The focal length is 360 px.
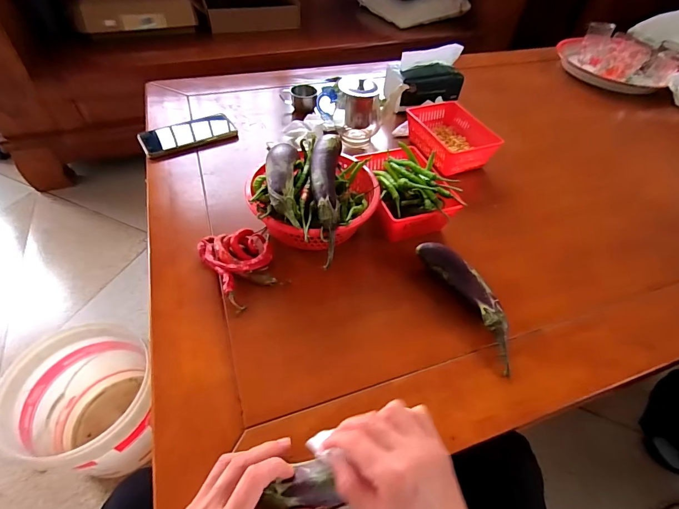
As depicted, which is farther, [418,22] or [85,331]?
[418,22]

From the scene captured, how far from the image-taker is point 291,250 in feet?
1.607

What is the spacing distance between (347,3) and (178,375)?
6.166ft

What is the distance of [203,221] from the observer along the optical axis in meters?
0.546

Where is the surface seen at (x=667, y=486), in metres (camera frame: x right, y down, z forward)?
(0.754, 0.534, 0.834)

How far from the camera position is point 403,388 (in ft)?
1.313

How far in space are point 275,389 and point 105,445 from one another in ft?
1.496

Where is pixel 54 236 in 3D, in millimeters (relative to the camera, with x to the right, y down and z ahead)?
(-1099, -70, 1396)

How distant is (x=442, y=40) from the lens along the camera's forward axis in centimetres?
170.7

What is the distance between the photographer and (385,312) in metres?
0.454

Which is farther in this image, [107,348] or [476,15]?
[476,15]

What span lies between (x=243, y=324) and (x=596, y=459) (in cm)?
90.0

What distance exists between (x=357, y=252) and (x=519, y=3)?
1.674 meters

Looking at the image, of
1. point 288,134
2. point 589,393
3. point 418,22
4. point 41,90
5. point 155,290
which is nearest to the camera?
point 589,393

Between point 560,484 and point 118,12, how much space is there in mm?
1980

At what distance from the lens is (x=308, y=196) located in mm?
471

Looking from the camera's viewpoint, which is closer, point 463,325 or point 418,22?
point 463,325

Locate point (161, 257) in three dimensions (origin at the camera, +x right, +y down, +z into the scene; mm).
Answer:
(-240, 3, 489)

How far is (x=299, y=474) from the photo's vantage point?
304mm

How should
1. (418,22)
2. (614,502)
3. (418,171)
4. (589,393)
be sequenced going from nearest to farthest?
(589,393)
(418,171)
(614,502)
(418,22)

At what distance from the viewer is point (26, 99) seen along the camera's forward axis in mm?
1171

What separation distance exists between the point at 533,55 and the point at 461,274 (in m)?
0.957

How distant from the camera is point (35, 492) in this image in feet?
2.543
